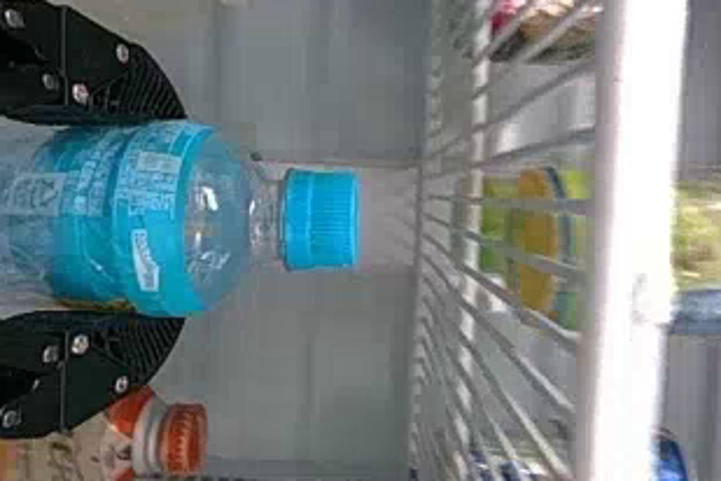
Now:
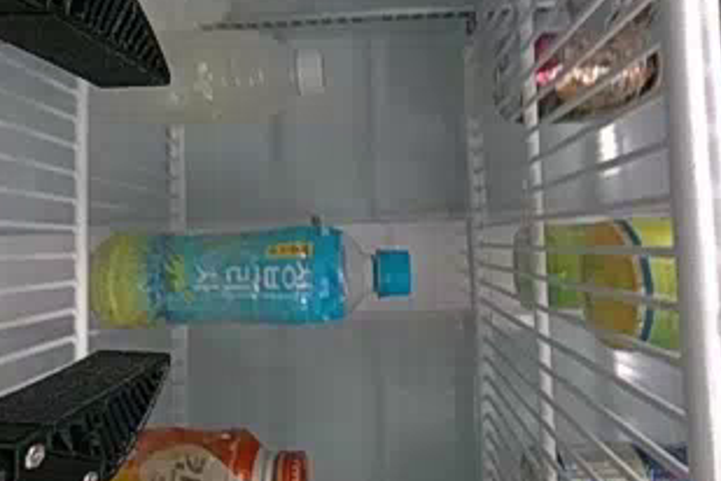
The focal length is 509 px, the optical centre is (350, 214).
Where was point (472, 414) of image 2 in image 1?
[406, 374]
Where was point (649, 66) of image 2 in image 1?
hidden
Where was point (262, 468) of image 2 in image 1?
[148, 421]
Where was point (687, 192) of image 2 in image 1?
[605, 118]
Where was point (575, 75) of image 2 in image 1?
[542, 6]
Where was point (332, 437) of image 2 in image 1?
[257, 388]
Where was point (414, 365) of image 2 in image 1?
[349, 320]
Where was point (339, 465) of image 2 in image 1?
[262, 417]
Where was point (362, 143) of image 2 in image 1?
[312, 75]
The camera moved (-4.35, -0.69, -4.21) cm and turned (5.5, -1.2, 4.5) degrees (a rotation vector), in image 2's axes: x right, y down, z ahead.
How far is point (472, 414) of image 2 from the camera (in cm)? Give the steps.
Match in image 1: (406, 374)
Lens distortion: small
Corrected for the turn = (406, 374) rotated by (-5.5, 1.2, -4.5) degrees = (434, 424)
Shift in x = 434 − 472 = -38 px
Pixels from centre = 434 − 350 = 84 px
Depth = (focal length × move right − pixels from centre × move ahead) ÷ shift = (509 × (-4.35) − 84 × (-4.21)) ÷ (-38) = (-2214.15 − (-353.64)) ÷ (-38) = -1860.51 ÷ (-38) = 49.0 cm
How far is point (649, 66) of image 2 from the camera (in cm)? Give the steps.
Match in image 1: hidden, so can't triangulate
Depth ≈ 34.6 cm
